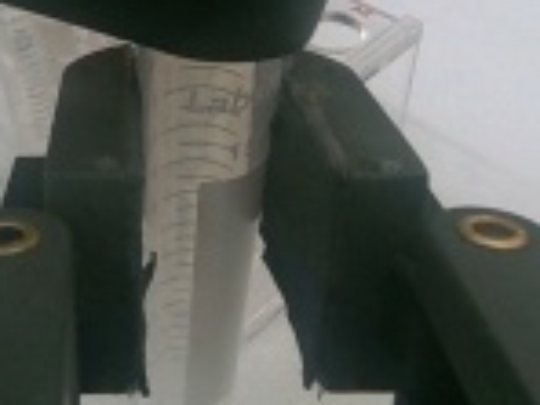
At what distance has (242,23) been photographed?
81 millimetres

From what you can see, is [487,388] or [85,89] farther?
[85,89]

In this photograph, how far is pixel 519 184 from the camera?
26.9 cm

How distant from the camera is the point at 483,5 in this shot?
13.25 inches

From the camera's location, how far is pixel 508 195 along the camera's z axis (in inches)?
10.46

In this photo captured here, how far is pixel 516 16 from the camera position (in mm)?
332

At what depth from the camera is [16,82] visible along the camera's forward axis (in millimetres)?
210

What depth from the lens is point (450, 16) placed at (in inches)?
13.01

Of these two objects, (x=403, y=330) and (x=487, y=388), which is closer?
(x=487, y=388)

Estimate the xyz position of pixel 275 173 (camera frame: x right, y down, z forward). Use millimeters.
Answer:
(0, -4, 94)

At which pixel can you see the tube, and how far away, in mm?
(202,235), 95 mm

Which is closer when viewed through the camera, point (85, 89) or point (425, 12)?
point (85, 89)

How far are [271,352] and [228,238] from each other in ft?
0.426

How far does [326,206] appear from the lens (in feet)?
0.263

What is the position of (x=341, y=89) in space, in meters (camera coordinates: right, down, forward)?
(0.008, -0.013, 0.092)

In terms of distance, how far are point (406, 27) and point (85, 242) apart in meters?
0.144
